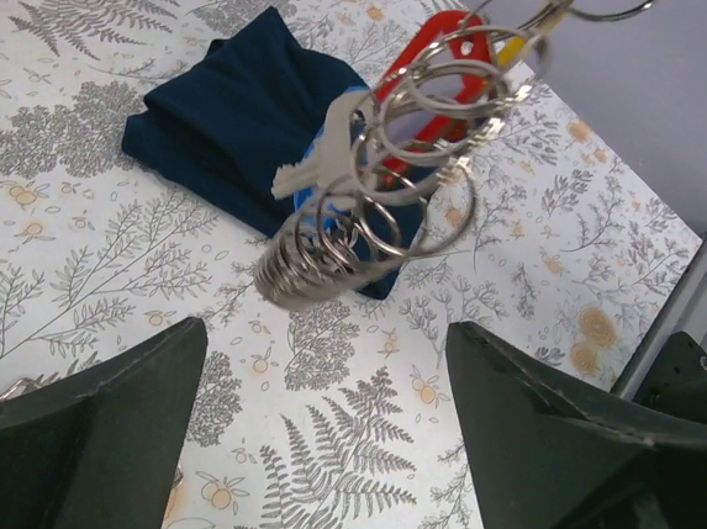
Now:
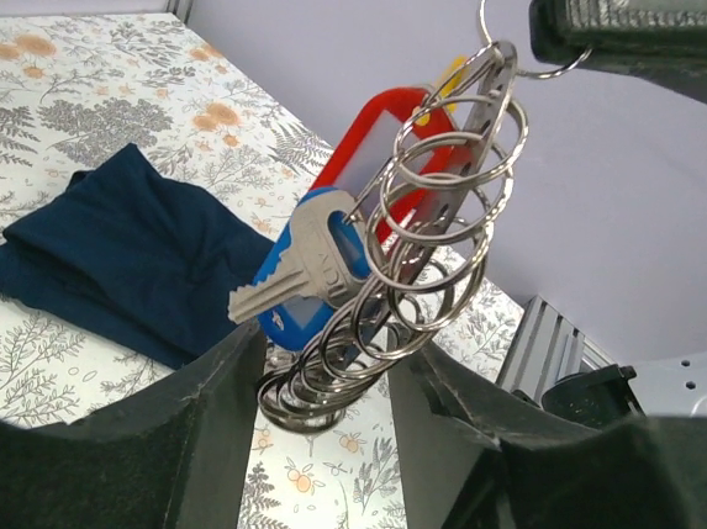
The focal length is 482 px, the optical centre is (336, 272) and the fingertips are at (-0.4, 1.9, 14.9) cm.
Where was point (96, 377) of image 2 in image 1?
[228, 258]
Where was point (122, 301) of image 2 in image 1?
[254, 181]
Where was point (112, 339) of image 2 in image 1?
[244, 221]
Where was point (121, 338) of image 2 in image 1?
[252, 220]
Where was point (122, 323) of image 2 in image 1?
[254, 205]
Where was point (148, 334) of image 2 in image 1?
[277, 219]
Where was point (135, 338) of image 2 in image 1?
[265, 222]
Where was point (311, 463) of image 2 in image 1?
[437, 375]
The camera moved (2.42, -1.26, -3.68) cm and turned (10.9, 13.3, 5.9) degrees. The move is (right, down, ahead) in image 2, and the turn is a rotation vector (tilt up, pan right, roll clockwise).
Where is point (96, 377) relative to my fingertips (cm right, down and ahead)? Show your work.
Match in image 1: (228, 258)
Lens distortion: small
With the camera's turn undone = (228, 258) rotated by (-10.9, -13.3, -5.9) degrees = (103, 372)
Parallax in x = 103 − 96 = 7 px, too small to triangulate
Depth by eye ≈ 34.4 cm
Right of the camera ≈ -17.3 cm
Down from the camera ≈ 7.6 cm
Offset = (right, down, depth) − fingertips = (-17.3, 7.6, 34.4) − (-0.4, 1.9, 14.9) = (-16.9, 5.7, 19.5) cm
Between the fingers? no
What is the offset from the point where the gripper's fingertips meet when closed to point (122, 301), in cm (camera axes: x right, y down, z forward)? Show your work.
Match in image 1: (254, 181)
Lens distortion: small
With the camera's turn undone = (254, 181) rotated by (-10.9, -13.3, -5.9) degrees = (129, 286)
Parallax in y = 286 − 301 = -15 px
Pixels from centre = 286 − 272 = 14 px
Depth = (focal length × move down − pixels from centre × move ahead) ÷ parallax = (482 × (-1.26) − 14 × (-3.68)) ÷ (-15) = (-607.32 − (-51.52)) ÷ (-15) = -555.8 ÷ (-15) = 37.1 cm
Right of the camera = (x − centre x) × depth ÷ focal length = (122 − 336) × 37.1 ÷ 482 = -16.5 cm
Down from the camera = (y − centre y) × depth ÷ focal length = (301 − 272) × 37.1 ÷ 482 = 2.2 cm
Offset = (right, down, depth) − fingertips = (-16.5, 2.2, 37.1) − (-0.4, 1.9, 14.9) = (-16.1, 0.3, 22.2) cm
Between the fingers? no
